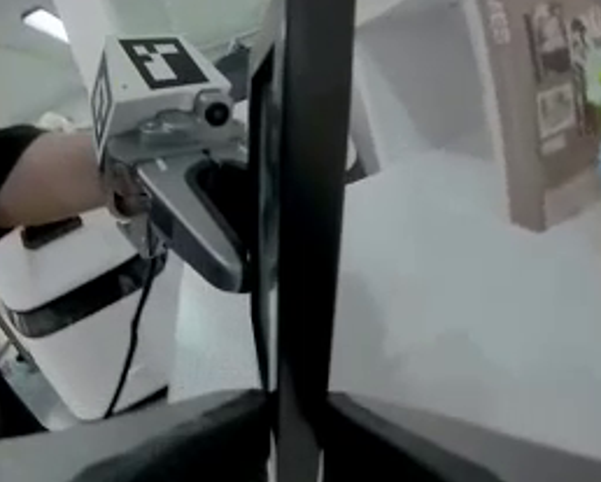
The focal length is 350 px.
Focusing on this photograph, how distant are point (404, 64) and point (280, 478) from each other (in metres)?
0.587

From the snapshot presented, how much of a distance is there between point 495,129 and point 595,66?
139 mm

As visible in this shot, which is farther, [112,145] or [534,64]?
[534,64]

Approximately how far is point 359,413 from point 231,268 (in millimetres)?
103

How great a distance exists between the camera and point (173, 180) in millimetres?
204

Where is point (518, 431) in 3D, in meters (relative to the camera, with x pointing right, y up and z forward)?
(0.119, -0.106, 0.164)

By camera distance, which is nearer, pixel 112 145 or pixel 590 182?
pixel 112 145

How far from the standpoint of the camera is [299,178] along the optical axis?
84 mm

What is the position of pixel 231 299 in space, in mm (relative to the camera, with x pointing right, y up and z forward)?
(-77, -65, 387)

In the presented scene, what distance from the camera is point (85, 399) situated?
95.3 centimetres

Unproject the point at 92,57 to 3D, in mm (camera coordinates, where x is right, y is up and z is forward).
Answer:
(-943, 821, 1327)

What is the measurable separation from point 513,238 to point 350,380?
214 mm

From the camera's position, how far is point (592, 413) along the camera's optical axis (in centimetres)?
15.2

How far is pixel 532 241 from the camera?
0.988 ft

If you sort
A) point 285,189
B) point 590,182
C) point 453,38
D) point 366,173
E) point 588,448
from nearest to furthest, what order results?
1. point 285,189
2. point 588,448
3. point 590,182
4. point 453,38
5. point 366,173

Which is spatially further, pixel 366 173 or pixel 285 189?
pixel 366 173

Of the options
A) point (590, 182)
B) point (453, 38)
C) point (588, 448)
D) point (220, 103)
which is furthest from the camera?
point (453, 38)

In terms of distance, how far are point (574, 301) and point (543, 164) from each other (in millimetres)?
129

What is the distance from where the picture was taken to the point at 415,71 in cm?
53.5

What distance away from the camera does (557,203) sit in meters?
0.297

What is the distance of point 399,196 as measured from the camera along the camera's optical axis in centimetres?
48.1

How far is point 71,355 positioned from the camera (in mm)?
897

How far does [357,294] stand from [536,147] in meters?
0.210
